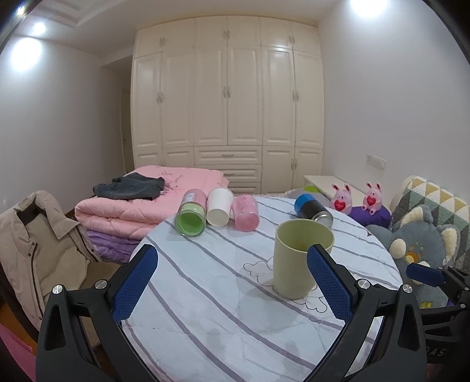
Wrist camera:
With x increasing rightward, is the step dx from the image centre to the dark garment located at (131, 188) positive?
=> no
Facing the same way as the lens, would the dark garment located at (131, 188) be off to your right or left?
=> left
